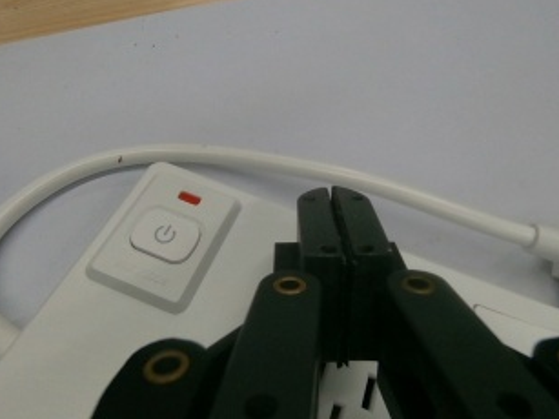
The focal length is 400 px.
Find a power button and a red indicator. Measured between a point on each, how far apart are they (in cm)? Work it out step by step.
Power button: pixel (164, 234), depth ≈ 10.9 cm
Red indicator: pixel (186, 195), depth ≈ 11.8 cm
Gap across the image ≈ 1.1 cm
Depth gap = 11.8 − 10.9 = 0.9 cm
Distance = √(gap across the image² + depth gap²) = √(1.1² + 0.9²) = 1.4 cm
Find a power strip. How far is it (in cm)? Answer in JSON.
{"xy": [162, 279], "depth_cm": 10.3}
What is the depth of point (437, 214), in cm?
13.5
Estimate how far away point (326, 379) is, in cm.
8.1
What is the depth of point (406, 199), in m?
0.136
